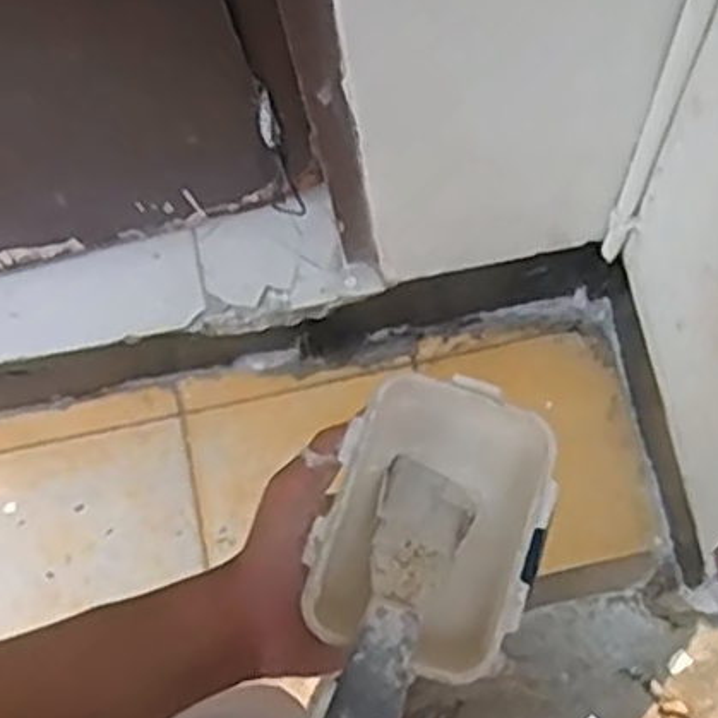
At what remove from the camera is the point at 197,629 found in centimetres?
49.6

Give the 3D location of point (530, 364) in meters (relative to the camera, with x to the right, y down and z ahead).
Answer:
(0.217, 0.006, 1.277)

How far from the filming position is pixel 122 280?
3.915 feet

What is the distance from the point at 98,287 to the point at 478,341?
0.461 m

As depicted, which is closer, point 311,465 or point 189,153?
point 311,465

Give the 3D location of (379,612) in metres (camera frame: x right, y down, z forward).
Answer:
(0.009, 0.116, 0.462)

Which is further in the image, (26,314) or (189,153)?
(26,314)

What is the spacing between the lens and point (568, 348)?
1.269 meters

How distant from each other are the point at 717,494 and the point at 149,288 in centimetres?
66.8

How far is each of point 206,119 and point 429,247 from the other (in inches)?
10.58

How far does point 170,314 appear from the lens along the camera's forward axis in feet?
3.946

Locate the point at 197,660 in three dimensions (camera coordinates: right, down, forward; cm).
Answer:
(-7.8, 14.6, 49.4)

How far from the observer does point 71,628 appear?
18.98 inches

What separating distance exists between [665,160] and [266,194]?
439 millimetres

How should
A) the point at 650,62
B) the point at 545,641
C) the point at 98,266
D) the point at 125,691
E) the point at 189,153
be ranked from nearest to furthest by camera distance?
the point at 125,691, the point at 650,62, the point at 189,153, the point at 98,266, the point at 545,641

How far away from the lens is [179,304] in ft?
3.947

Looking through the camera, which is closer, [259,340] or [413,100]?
[413,100]

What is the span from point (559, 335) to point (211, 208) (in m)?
0.450

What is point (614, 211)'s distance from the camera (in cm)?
106.8

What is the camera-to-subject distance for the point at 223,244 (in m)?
1.184

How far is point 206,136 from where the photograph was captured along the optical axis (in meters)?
1.041

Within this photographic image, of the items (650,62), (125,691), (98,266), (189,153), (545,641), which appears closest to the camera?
(125,691)

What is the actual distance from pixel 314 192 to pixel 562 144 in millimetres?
320
